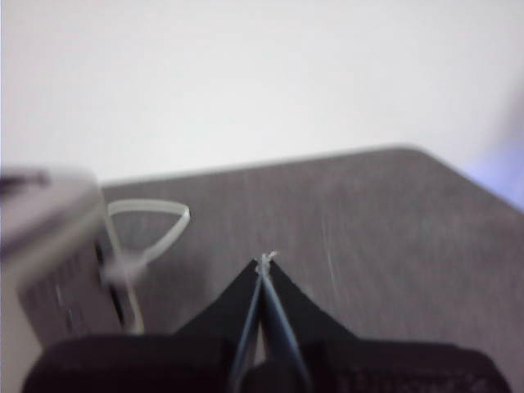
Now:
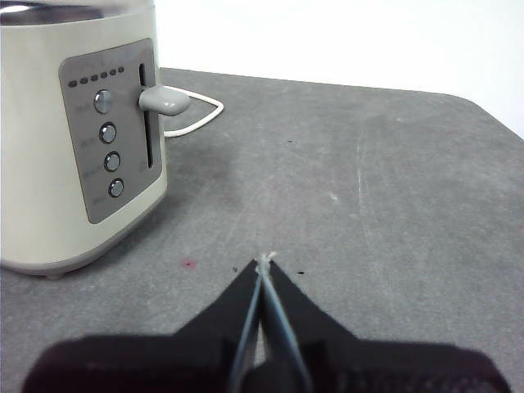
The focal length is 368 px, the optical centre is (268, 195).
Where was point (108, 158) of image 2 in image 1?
hidden
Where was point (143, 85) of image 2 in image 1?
[101, 261]
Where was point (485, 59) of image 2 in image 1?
[419, 109]
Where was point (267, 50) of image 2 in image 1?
[221, 144]
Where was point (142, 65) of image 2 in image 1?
[97, 243]
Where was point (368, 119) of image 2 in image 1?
[327, 191]
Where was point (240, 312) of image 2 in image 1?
on the gripper
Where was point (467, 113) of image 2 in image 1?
[416, 162]
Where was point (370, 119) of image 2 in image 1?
[329, 191]
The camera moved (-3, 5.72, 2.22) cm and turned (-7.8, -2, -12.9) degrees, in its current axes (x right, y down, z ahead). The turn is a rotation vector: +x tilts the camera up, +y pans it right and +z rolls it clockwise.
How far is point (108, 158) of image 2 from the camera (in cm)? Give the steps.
In image 1: hidden, so can't triangulate
Depth ≈ 24.5 cm
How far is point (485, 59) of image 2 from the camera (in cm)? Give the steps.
In image 1: (419, 109)
Lens distortion: small
Without the rotation = (419, 109) rotated by (7.8, 2, 12.9) degrees = (462, 93)
Disparity in y = 93 - 59 = 34 px
Pixels from centre = 93 - 195 = -102 px
Depth = (focal length * move down - pixels from centre * move ahead) / disparity = (368 * 5.72 - (-102) * 2.22) / 34 = (2104.96 - (-226.44)) / 34 = 2331.4 / 34 = 68.6 cm
